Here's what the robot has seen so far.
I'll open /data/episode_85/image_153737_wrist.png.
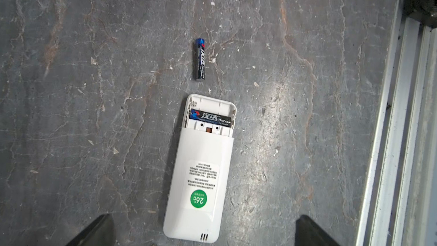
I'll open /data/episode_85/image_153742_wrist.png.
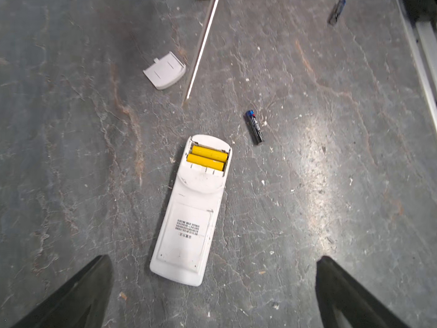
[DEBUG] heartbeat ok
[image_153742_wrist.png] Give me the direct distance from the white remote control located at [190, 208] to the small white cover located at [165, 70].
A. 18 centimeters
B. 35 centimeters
A. 18 centimeters
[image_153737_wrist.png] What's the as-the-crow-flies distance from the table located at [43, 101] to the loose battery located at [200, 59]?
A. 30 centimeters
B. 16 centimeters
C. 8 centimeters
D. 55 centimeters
B. 16 centimeters
